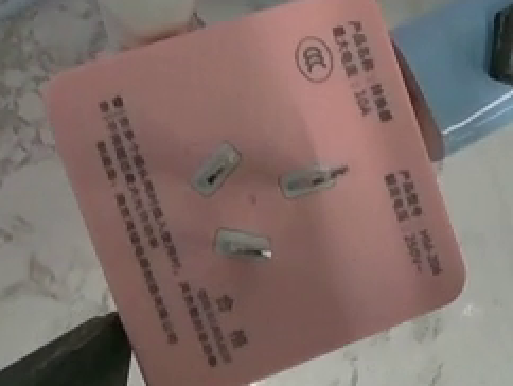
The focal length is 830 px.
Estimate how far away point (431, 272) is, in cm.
14.5
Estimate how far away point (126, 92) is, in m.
0.133
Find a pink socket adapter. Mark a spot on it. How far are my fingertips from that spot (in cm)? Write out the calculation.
Where the fingertips would meet: pixel (346, 332), depth ≈ 14.9 cm
Pink socket adapter: pixel (251, 172), depth ≈ 13.8 cm
Ahead = object depth - fingertip depth = 13.8 - 14.9 = -1.1 cm
Right of the fingertips ≈ -1.6 cm
Down from the fingertips ≈ -2.8 cm
Distance = √(ahead² + right² + down²) = √((-1.1)² + (-1.6)² + (-2.8)²) = 3.4 cm
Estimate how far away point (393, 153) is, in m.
0.144
